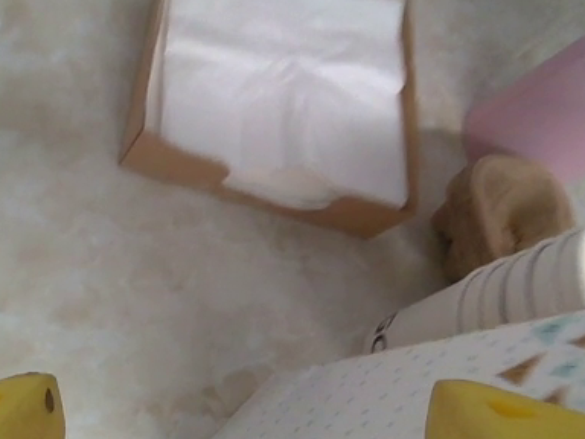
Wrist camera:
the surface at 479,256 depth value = 44.7 cm.
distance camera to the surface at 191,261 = 40.2 cm.
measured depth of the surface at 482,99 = 61.1 cm.
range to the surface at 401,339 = 40.0 cm.
